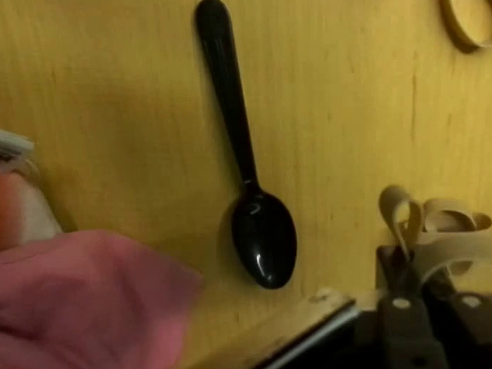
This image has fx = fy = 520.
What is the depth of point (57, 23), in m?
0.252
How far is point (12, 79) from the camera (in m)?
0.261
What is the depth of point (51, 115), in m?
0.270
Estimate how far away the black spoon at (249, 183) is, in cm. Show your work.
Real size ≈ 15.3 cm
Edge pixels: (198, 5), (279, 288)
Size in pixels = √((279 − 198)² + (288 − 5)²) = 294 px
Depth = focal length × real size / size in pixels = 520 × 15.3 / 294 = 27.1 cm
